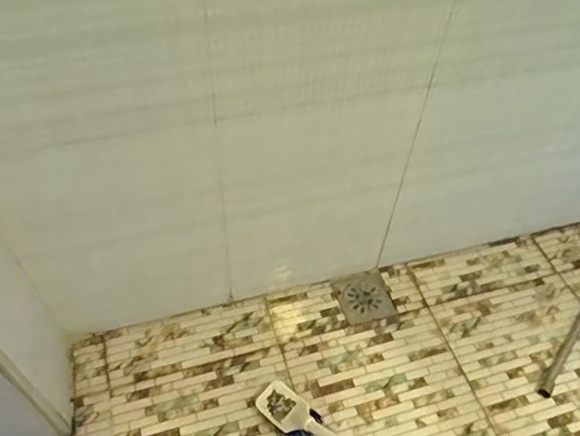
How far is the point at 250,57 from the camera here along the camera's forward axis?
610 mm

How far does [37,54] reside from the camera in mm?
527

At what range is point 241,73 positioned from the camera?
62.4 centimetres

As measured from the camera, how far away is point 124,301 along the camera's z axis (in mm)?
926

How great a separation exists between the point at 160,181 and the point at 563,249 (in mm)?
864

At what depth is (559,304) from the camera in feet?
3.352

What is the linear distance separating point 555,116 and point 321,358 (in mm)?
594

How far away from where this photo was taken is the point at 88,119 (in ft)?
1.993

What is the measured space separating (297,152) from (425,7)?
0.265m

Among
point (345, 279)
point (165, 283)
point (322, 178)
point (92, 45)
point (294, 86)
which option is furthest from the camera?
point (345, 279)

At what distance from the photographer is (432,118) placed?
78.0 centimetres

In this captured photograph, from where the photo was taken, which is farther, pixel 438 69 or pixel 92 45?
pixel 438 69

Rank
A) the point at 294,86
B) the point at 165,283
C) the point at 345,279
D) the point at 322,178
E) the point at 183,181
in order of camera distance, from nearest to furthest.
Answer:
the point at 294,86 < the point at 183,181 < the point at 322,178 < the point at 165,283 < the point at 345,279

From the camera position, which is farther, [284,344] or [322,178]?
[284,344]

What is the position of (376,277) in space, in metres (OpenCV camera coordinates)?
(0.177, 0.121, 1.059)

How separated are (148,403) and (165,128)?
0.489 meters

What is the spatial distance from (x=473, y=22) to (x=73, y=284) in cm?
70.6

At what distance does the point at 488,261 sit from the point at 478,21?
0.582 metres

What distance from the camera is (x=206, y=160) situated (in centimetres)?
70.8

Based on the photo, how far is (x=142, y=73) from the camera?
0.579 metres

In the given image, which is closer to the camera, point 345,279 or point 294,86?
point 294,86

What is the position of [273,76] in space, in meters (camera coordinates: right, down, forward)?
(-0.020, -0.174, 0.640)

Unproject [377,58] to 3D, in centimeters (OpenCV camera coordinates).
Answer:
(11.2, -20.4, 66.6)
